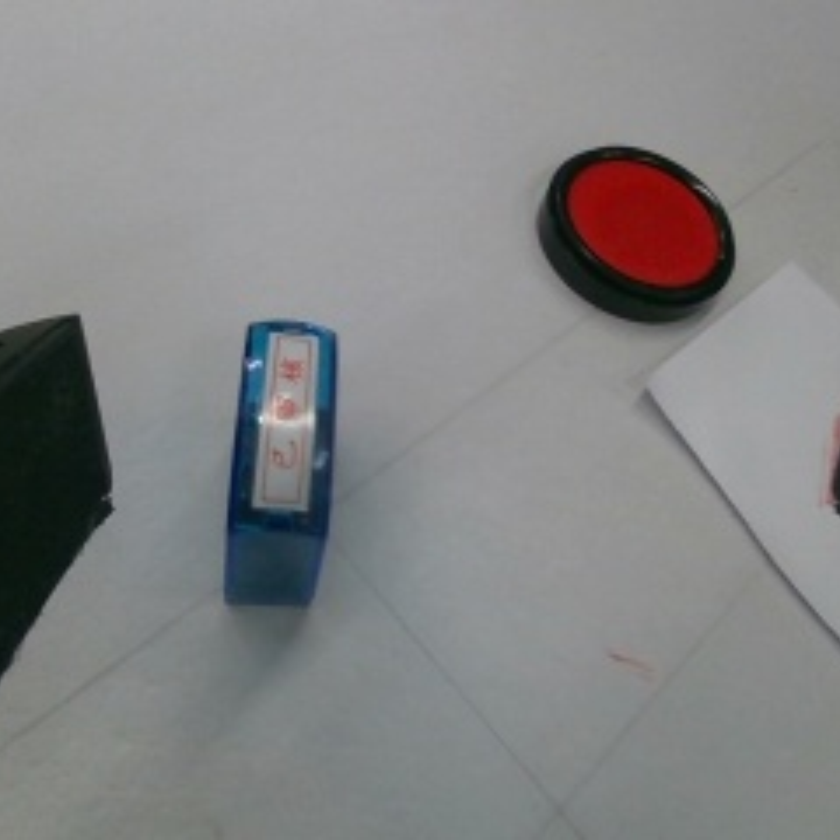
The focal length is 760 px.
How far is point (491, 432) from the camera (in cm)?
21.9
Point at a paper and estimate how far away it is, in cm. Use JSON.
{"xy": [757, 386], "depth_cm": 24.9}
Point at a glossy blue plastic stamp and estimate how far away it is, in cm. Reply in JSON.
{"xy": [288, 376], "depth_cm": 15.2}
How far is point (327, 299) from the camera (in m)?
0.229
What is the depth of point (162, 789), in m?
0.161
